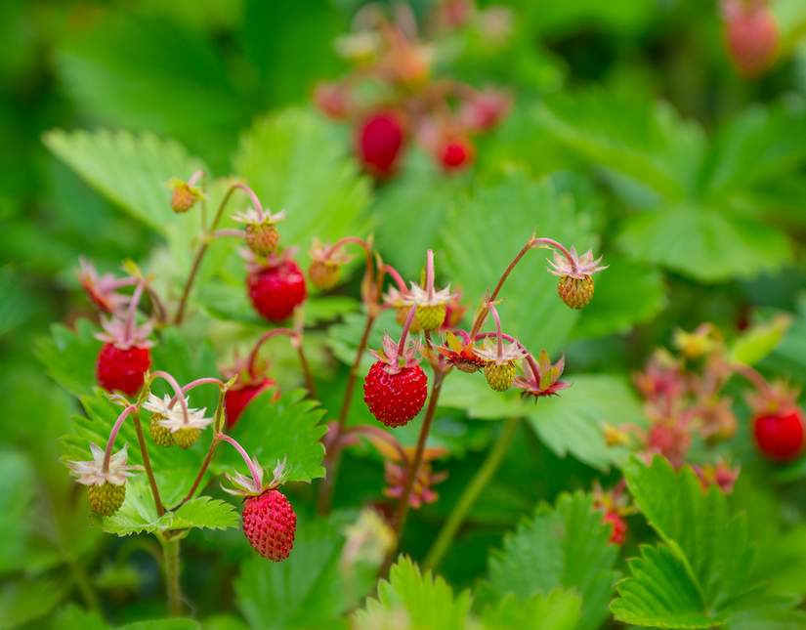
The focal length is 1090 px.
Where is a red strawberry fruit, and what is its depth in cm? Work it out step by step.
Pixel: (395, 385)
Edge pixels: (395, 342), (395, 426)
Span in the image = 426 - 342 = 84 px
Actual span ≈ 1.4 cm
Distance = focal length * actual span / span in the image = 1090 * 1.4 / 84 = 18.2 cm
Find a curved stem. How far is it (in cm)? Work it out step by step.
Pixel: (340, 423)
Edge pixels: (318, 513), (369, 312)
Span in the image = sqrt((369 - 318)^2 + (513 - 312)^2) = 207 px
Actual span ≈ 4.1 cm
Distance = focal length * actual span / span in the image = 1090 * 4.1 / 207 = 21.6 cm
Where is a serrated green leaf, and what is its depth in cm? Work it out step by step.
Pixel: (499, 247)
Edge pixels: (497, 185), (538, 351)
Span in the image = sqrt((538 - 497)^2 + (351 - 185)^2) = 171 px
Actual span ≈ 3.7 cm
Distance = focal length * actual span / span in the image = 1090 * 3.7 / 171 = 23.6 cm
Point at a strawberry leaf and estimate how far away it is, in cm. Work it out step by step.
Pixel: (303, 178)
Edge pixels: (258, 119), (352, 234)
Span in the image = sqrt((352 - 258)^2 + (234 - 119)^2) = 149 px
Actual span ≈ 3.5 cm
Distance = focal length * actual span / span in the image = 1090 * 3.5 / 149 = 25.6 cm
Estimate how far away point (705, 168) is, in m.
0.302
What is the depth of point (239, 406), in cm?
20.9
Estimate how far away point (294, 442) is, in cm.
19.3
